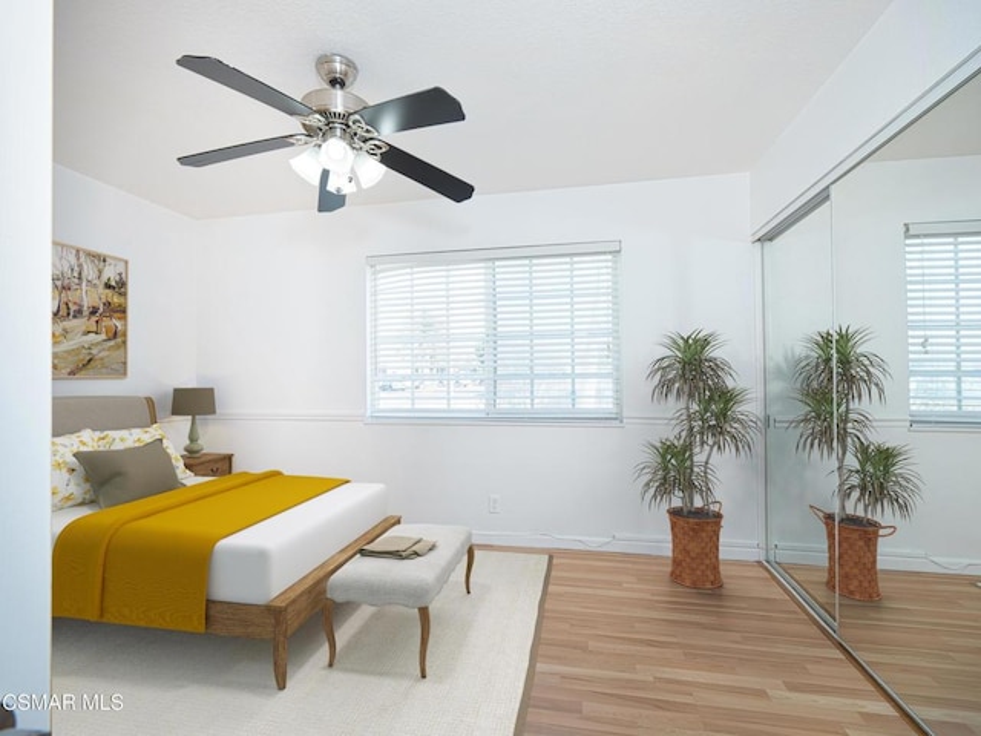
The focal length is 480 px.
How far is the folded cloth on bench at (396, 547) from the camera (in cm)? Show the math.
Endpoints: (364, 545), (432, 550)
True size ≈ 33.0 cm
Size in pixels = sqrt((432 - 364)^2 + (550 - 545)^2) = 68 px
Depth = focal length * true size / size in pixels = 480 * 33.0 / 68 = 232.9 cm
